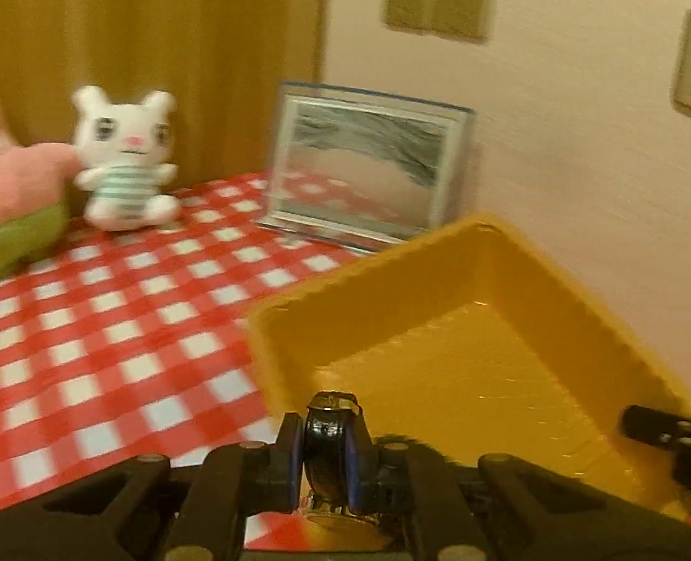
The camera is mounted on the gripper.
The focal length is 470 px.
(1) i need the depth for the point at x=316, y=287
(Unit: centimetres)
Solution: 33.2cm.
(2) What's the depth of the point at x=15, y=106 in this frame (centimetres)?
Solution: 42.1cm.
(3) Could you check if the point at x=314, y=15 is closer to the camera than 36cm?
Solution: No.
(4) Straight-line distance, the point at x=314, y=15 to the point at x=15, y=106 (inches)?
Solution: 17.1in.
